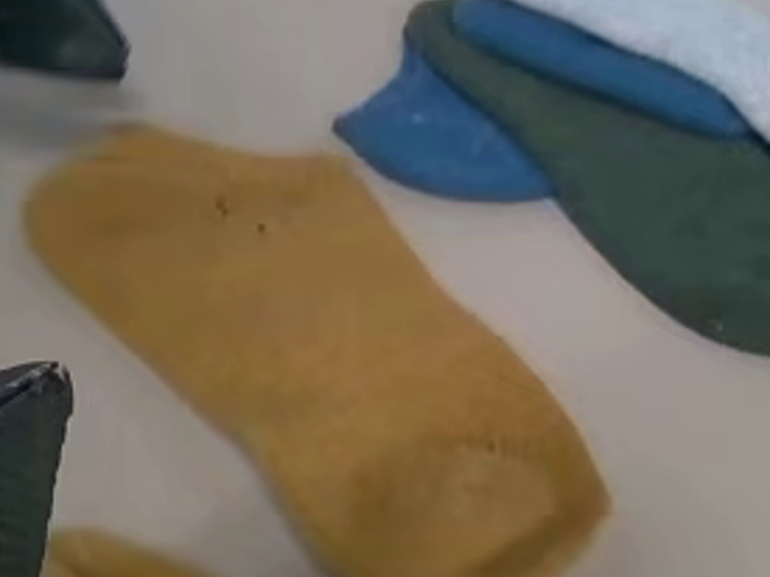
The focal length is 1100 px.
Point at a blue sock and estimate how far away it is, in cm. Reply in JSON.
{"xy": [547, 46], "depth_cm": 35.2}
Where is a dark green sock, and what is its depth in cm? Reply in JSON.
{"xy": [695, 219], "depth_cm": 32.7}
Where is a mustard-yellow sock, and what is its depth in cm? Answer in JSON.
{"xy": [429, 466], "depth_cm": 25.0}
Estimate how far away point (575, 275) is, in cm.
31.2
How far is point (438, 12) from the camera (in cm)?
37.7
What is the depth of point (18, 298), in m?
0.27
